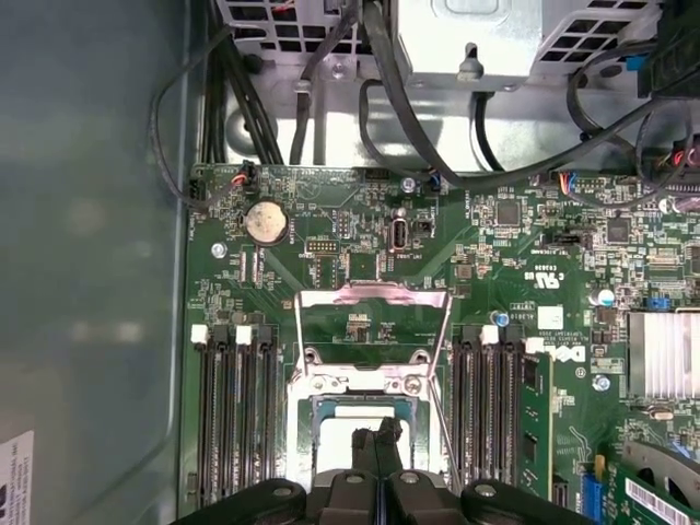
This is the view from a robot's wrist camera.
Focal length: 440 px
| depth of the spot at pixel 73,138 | 5.1 inches. |
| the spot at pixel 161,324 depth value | 7.7 inches. |
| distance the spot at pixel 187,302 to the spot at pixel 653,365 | 9.2 inches. |
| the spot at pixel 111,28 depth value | 5.9 inches. |
